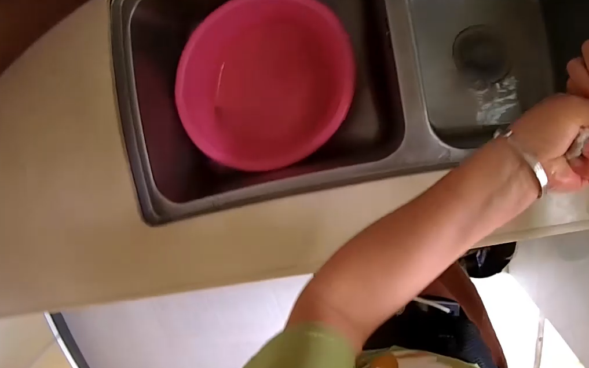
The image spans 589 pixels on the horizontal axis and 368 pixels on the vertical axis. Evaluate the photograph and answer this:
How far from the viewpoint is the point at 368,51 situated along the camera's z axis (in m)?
0.594

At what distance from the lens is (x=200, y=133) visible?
1.912 ft

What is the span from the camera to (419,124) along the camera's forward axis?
16.45 inches

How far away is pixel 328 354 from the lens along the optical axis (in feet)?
0.712

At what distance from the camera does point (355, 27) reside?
595mm

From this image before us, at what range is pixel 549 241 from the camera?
2.768 feet

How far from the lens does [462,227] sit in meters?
0.230
